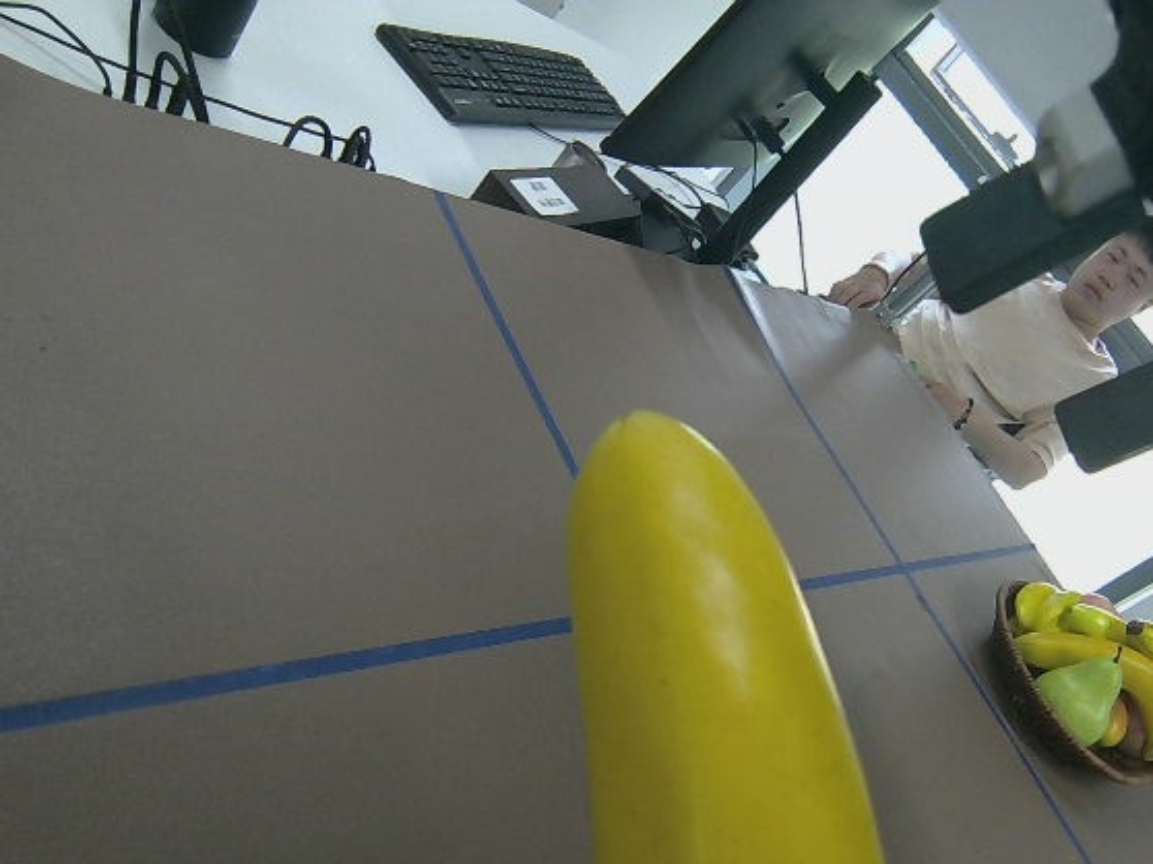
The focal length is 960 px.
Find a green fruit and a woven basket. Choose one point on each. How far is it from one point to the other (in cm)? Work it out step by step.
Green fruit: pixel (1081, 691), depth ≈ 93.9 cm
Woven basket: pixel (1025, 703), depth ≈ 93.6 cm
Difference across the image ≈ 5.7 cm
Depth difference = 93.9 - 93.6 = 0.3 cm
Distance = √(difference across the image² + depth difference²) = √(5.7² + 0.3²) = 5.7 cm
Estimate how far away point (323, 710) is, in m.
0.448
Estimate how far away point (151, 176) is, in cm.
57.7
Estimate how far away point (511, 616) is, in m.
0.561
